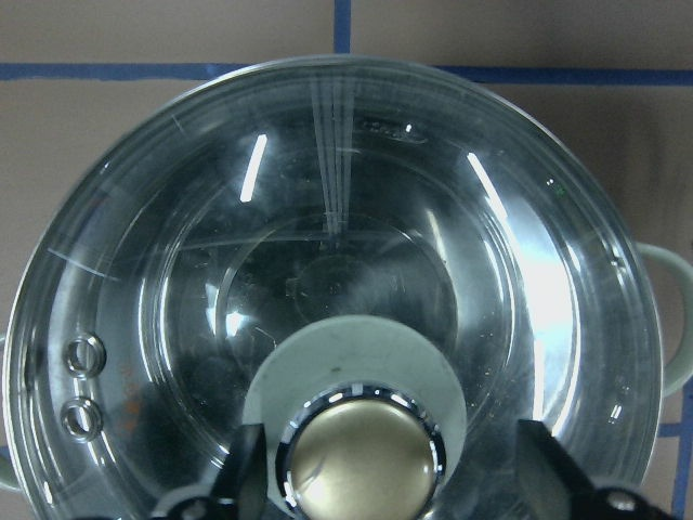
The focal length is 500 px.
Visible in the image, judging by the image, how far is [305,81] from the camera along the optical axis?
18.2 centimetres

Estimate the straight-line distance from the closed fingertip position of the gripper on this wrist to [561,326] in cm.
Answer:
10.4

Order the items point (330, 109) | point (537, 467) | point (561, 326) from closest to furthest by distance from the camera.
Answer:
1. point (537, 467)
2. point (330, 109)
3. point (561, 326)

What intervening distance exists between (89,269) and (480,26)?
0.842ft

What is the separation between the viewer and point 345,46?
302 millimetres

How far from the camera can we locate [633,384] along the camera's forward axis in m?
0.198

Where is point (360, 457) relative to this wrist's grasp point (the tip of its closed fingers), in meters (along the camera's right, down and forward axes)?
(-0.010, -0.007, -0.030)

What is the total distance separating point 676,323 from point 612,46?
187mm

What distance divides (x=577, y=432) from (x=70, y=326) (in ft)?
0.685

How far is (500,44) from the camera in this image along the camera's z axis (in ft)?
1.005

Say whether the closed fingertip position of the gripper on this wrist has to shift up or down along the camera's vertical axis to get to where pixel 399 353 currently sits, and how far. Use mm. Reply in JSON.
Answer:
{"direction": "up", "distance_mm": 29}

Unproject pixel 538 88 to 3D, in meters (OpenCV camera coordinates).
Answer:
(0.116, -0.106, 0.311)

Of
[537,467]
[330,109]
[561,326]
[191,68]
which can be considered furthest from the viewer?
[191,68]

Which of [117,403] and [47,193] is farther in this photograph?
[47,193]

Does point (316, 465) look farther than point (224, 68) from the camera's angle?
No

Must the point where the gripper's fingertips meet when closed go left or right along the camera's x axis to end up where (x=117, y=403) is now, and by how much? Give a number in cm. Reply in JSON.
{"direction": "left", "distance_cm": 10.9}

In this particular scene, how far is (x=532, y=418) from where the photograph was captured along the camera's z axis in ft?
0.768

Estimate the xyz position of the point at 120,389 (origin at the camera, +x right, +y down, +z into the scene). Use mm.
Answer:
(-97, 55, 211)

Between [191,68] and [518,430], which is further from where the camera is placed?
[191,68]

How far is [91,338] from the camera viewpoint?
0.648 ft

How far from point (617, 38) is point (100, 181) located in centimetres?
30.7

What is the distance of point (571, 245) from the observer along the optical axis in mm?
203

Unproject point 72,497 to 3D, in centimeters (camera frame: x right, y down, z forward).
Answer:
(-10.7, 9.1, 19.1)

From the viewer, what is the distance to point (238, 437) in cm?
14.2

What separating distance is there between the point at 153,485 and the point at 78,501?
3.0cm

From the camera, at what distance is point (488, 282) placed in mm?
252

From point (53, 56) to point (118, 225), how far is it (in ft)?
0.557
